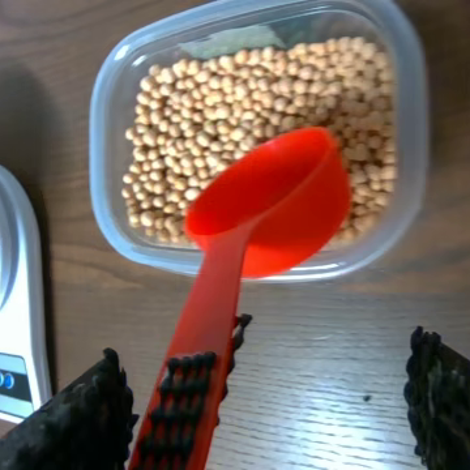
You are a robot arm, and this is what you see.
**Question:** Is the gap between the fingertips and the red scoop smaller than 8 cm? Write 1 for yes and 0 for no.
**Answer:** 1

